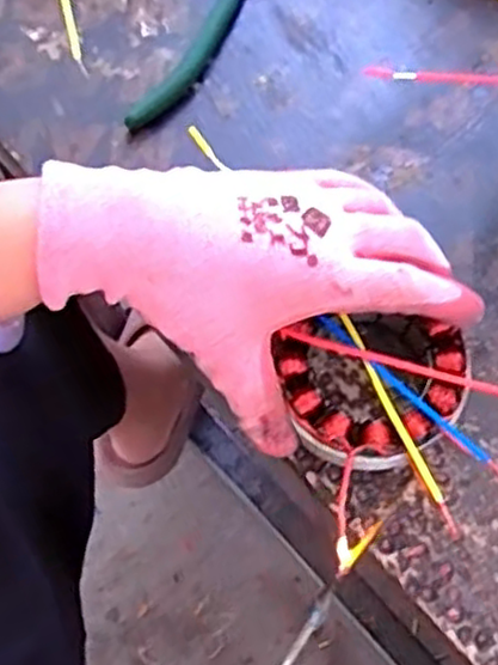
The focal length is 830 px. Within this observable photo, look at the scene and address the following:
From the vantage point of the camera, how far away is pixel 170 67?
451 mm

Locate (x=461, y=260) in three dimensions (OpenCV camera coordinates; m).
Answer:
(0.107, -0.036, 0.408)

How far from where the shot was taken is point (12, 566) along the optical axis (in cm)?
40.3

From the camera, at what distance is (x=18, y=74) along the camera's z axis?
456 mm

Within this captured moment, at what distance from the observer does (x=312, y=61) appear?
1.492 feet

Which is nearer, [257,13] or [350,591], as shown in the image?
[257,13]

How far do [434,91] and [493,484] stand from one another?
213 mm

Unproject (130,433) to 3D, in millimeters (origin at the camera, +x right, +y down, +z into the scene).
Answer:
(-103, 91, 740)

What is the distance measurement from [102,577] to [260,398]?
63.0 centimetres

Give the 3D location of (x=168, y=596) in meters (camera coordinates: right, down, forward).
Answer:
(-0.085, 0.287, 0.892)

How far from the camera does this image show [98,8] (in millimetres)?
472

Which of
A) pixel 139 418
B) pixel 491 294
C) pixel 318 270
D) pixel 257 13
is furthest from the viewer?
pixel 139 418

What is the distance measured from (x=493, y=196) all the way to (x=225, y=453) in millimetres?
439

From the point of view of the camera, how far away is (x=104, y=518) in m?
0.928

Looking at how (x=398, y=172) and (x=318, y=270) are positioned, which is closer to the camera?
(x=318, y=270)

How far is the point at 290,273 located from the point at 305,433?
7.4cm

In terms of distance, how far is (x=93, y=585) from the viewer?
90.2 centimetres

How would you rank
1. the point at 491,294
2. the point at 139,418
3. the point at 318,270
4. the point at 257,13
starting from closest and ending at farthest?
1. the point at 318,270
2. the point at 491,294
3. the point at 257,13
4. the point at 139,418

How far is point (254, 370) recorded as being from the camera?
0.336 m

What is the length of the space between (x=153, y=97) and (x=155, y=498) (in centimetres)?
57.8

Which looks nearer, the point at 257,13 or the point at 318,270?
the point at 318,270

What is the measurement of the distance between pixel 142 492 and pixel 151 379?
0.258 metres

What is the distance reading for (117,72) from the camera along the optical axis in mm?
454
